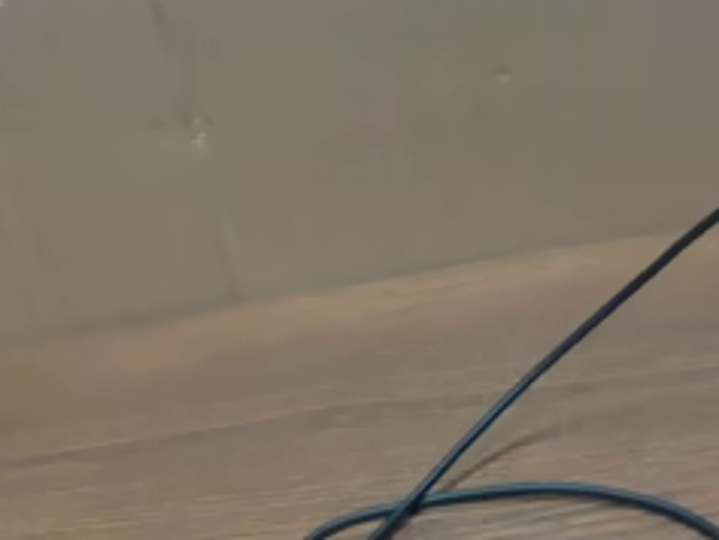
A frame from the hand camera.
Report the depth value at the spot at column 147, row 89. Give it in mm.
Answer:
615
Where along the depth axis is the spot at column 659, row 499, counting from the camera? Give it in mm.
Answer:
384
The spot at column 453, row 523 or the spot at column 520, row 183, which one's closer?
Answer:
spot at column 453, row 523
